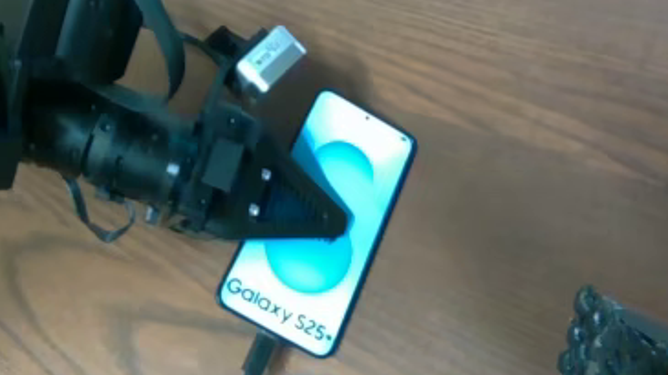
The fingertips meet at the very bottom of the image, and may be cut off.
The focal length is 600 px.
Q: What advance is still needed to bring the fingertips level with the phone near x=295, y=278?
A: approx. 208mm
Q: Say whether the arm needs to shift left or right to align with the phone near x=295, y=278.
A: right
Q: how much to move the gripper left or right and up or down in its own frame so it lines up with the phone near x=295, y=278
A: 24mm to the right; 139mm down
